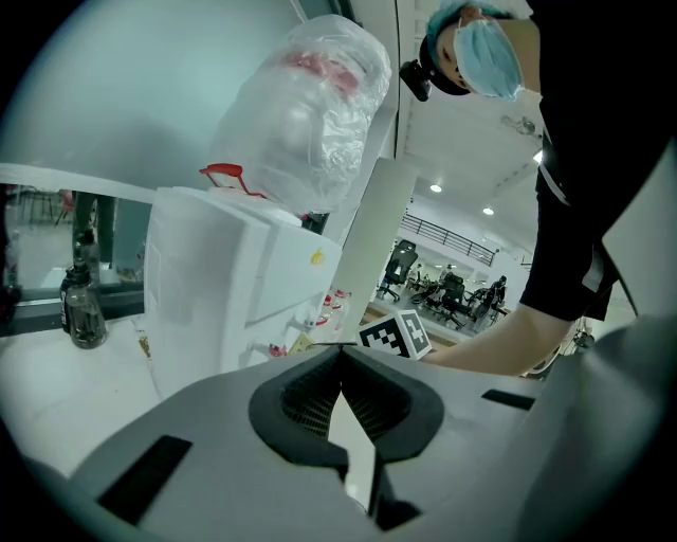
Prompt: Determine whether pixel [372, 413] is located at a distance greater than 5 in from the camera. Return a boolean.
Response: False

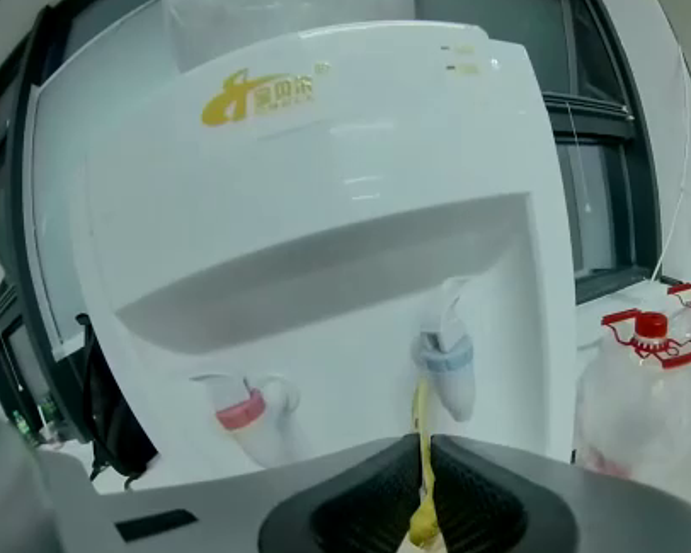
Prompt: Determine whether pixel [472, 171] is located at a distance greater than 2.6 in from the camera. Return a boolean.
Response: True

